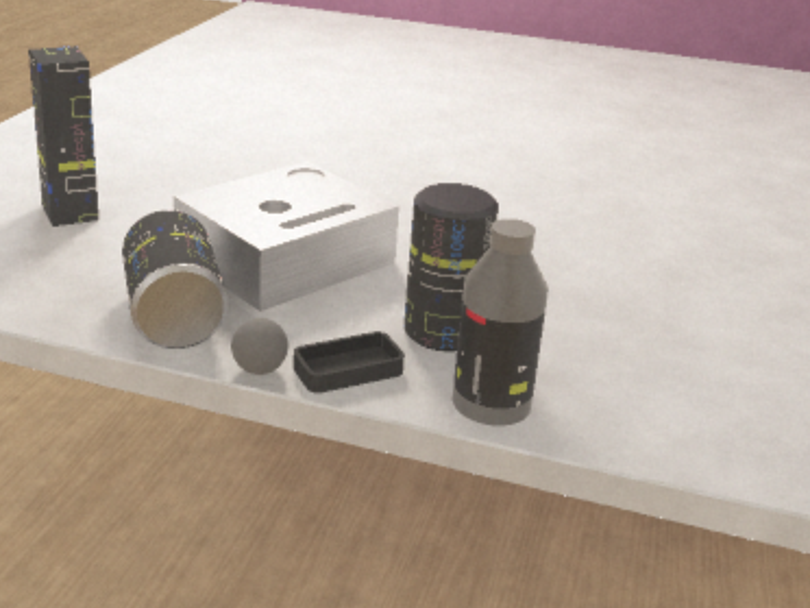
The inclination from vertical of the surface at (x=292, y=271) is 0 deg.
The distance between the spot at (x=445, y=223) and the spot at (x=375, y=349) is 120 millimeters.
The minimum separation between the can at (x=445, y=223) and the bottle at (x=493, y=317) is 39 millimeters.
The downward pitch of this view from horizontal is 29 deg.
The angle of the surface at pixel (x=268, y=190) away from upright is 88 deg.
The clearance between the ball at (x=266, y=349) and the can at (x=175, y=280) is 23 millimeters.
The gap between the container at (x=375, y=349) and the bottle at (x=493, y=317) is 43 millimeters.
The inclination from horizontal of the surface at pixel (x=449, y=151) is 0 deg.
